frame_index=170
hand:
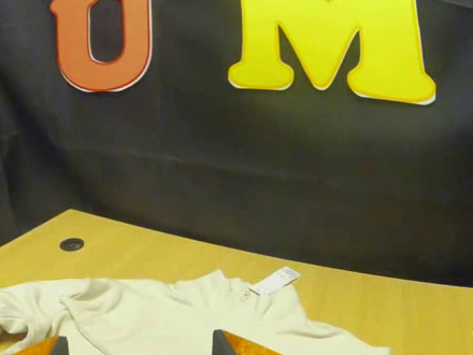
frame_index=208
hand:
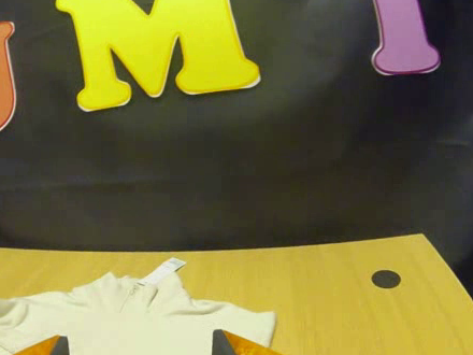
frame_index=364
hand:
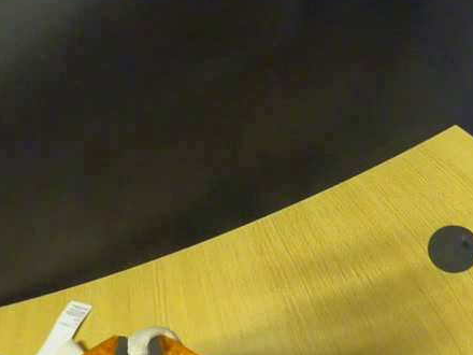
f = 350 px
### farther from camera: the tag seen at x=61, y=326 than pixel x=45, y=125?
yes

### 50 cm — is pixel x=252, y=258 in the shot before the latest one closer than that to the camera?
no

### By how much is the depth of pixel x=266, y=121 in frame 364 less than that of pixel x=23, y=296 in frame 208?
24.0 cm

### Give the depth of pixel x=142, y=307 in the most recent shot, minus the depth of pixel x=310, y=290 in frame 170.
-24.2 cm

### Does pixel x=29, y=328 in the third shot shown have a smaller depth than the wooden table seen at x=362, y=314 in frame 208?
yes

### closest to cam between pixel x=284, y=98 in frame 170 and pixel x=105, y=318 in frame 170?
pixel x=105, y=318 in frame 170

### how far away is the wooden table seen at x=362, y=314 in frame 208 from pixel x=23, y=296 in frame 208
about 63.6 cm

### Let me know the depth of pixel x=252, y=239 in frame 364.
about 37.2 cm

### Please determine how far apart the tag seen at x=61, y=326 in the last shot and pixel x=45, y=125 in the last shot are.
about 26.4 cm

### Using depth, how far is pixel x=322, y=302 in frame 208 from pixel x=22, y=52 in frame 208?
about 80.1 cm

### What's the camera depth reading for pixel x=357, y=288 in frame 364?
about 28.8 cm

